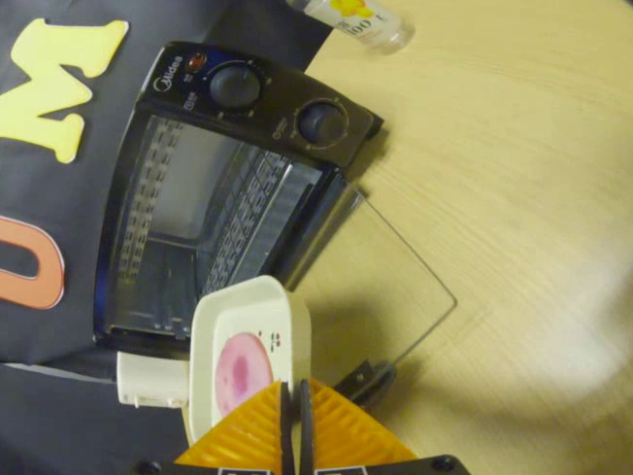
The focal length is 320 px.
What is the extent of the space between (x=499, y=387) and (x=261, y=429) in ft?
0.428

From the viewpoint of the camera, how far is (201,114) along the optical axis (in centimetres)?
19.2

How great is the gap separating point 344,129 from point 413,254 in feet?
0.387

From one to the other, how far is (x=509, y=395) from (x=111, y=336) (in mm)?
391

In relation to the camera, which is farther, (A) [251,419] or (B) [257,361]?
(B) [257,361]

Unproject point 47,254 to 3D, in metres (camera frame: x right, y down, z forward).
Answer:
(-0.653, 0.031, 0.548)

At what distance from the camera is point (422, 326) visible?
0.191 meters

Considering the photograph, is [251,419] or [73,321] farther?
[73,321]

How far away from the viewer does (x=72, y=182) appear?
0.501m

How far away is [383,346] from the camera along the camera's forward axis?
21.2 cm

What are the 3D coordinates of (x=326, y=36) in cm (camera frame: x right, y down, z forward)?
(3.3, -47.7, 52.0)

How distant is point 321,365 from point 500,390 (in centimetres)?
16.8

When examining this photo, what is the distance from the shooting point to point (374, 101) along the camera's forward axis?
29.9 cm

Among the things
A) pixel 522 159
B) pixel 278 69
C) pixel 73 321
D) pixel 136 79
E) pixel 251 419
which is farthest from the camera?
pixel 73 321

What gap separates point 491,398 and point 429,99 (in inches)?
10.15

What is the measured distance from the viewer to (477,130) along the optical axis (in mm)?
192

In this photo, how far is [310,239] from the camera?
0.293 meters

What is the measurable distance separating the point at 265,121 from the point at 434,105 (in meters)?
0.142

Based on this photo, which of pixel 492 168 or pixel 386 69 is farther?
pixel 386 69

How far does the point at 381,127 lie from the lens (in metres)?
0.277

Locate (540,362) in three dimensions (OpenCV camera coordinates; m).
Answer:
(0.120, 0.070, 0.119)

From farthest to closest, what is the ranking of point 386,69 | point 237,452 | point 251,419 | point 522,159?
point 386,69 → point 522,159 → point 251,419 → point 237,452

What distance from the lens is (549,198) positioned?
0.140 metres
